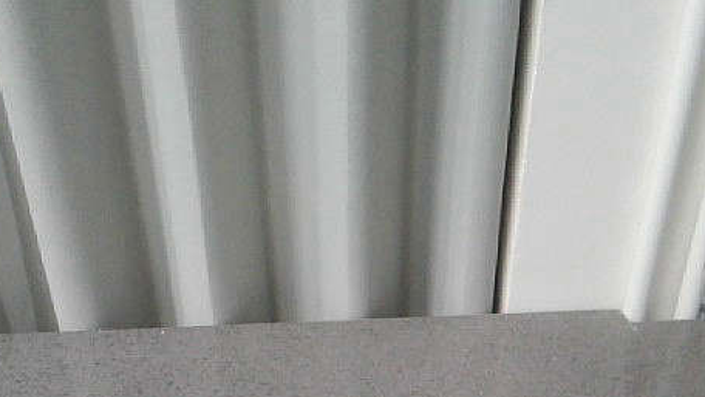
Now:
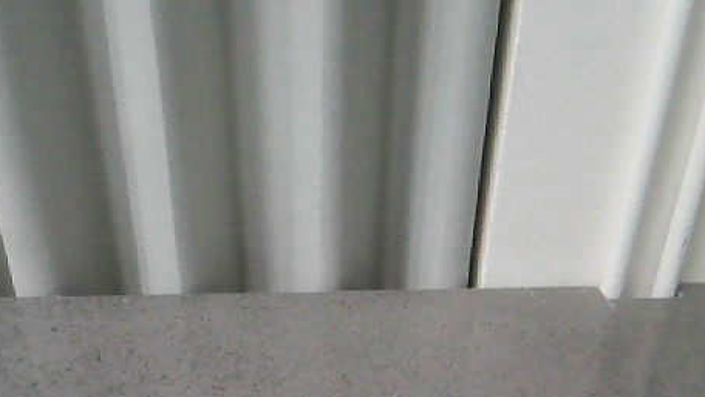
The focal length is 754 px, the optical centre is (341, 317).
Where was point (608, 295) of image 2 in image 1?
[631, 318]
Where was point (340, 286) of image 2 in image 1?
[367, 315]
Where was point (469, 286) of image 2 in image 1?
[493, 311]
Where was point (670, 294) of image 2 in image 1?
[692, 315]
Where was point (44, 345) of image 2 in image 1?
[87, 378]
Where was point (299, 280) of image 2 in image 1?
[327, 309]
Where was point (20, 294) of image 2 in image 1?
[64, 328]
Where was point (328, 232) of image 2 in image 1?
[355, 263]
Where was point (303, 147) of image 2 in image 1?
[330, 183]
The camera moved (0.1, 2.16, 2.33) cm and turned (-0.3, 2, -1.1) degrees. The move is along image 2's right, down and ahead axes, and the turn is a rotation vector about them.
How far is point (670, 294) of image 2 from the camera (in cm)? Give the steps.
Match in image 1: (692, 315)
Lens distortion: small
With the camera's turn undone = (692, 315) rotated by (0.3, -2, 1.1) degrees = (660, 317)
Shift in y = 317 − 294 = 23 px
Pixels from centre = 317 − 317 = 0 px
Depth = (focal length × move down − pixels from centre × move ahead) ÷ shift = (754 × 2.16 − 0 × 2.33) ÷ 23 = (1628.64 − 0) ÷ 23 = 1628.64 ÷ 23 = 70.8 cm
